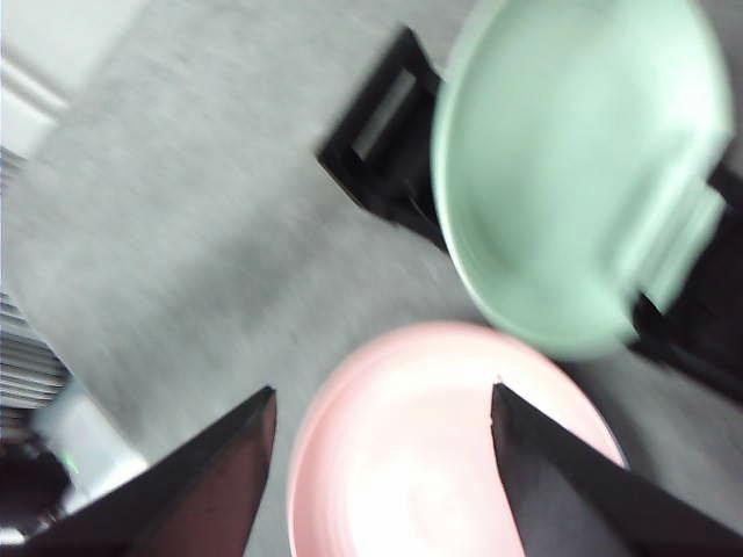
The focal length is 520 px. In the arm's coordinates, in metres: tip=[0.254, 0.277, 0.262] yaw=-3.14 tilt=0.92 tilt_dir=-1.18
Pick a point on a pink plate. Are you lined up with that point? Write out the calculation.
Pink plate: pixel (392, 475)
Going straight down, the gripper lands at: (552, 484)
Gap right in the image ≈ -0.099 m
Gap up in the image ≈ 0.007 m
Image right, in the arm's axes = (cos(yaw), sin(yaw)) = (cos(-3.14), sin(-3.14)) = (-1.000, -0.002)
Image up, in the arm's axes = (-sin(yaw), cos(yaw)) = (0.002, -1.000)
Move = gap right × image right + gap up × image up = -0.099 × (-1.000, -0.002) + 0.007 × (0.002, -1.000) = (0.099, -0.007) m
Goal = tip + move = (0.254, 0.277) + (0.099, -0.007) = (0.353, 0.270) m
Length of the move = √(0.099² + (-0.007)²) = 0.099 m
Lined up (within 0.02 m)? 0.099 ≥ 0.02, so no
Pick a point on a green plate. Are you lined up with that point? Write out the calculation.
Green plate: pixel (584, 118)
Going straight down, the gripper lands at: (552, 484)
Gap right in the image ≈ 0.056 m
Gap up in the image ≈ 0.180 m
Image right, in the arm's axes = (cos(yaw), sin(yaw)) = (cos(-3.14), sin(-3.14)) = (-1.000, -0.002)
Image up, in the arm's axes = (-sin(yaw), cos(yaw)) = (0.002, -1.000)
Move = gap right × image right + gap up × image up = 0.056 × (-1.000, -0.002) + 0.180 × (0.002, -1.000) = (-0.056, -0.180) m
Goal = tip + move = (0.254, 0.277) + (-0.056, -0.180) = (0.198, 0.097) m
Length of the move = √((-0.056)² + (-0.180)²) = 0.189 m
Lined up (within 0.02 m)? 0.189 ≥ 0.02, so no
